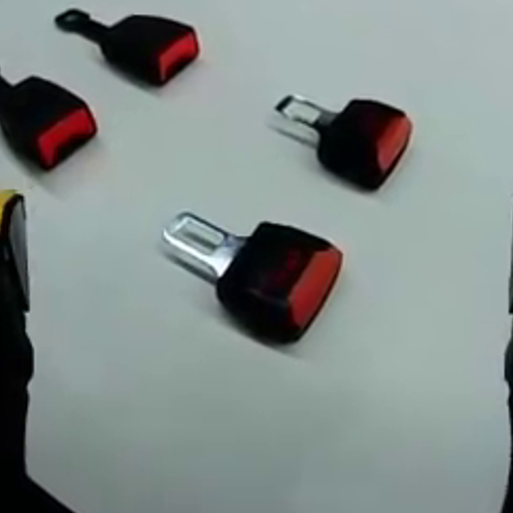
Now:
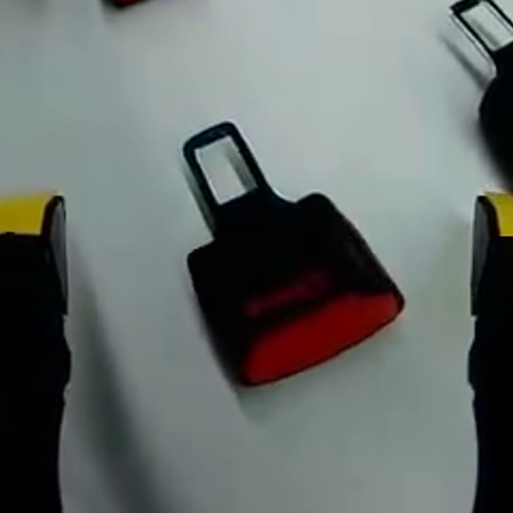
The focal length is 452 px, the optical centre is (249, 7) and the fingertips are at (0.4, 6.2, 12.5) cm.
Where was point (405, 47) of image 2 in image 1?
[253, 141]
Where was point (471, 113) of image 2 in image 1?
[312, 161]
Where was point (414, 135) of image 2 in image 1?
[285, 184]
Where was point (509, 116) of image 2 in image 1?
[338, 151]
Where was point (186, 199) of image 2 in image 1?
[174, 269]
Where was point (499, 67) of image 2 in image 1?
[319, 131]
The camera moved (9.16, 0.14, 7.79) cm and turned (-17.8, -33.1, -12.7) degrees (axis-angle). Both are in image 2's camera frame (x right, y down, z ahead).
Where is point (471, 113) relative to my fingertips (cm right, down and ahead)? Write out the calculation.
In image 1: (312, 161)
Lens distortion: too large to triangulate
Depth by eye ≈ 15.4 cm
Right of the camera ≈ 8.4 cm
Down from the camera ≈ 4.1 cm
From the fingertips = (right, down, depth) − fingertips = (8.4, 4.1, 15.4) − (0.4, 6.2, 12.5) = (8.0, -2.1, 2.9) cm
Is that point where the fingertips would close? no
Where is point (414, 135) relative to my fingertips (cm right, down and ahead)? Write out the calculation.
In image 1: (285, 184)
Lens distortion: too large to triangulate
Depth by eye ≈ 15.3 cm
Right of the camera ≈ 6.0 cm
Down from the camera ≈ 4.7 cm
From the fingertips = (right, down, depth) − fingertips = (6.0, 4.7, 15.3) − (0.4, 6.2, 12.5) = (5.6, -1.5, 2.8) cm
Is that point where the fingertips would close? no
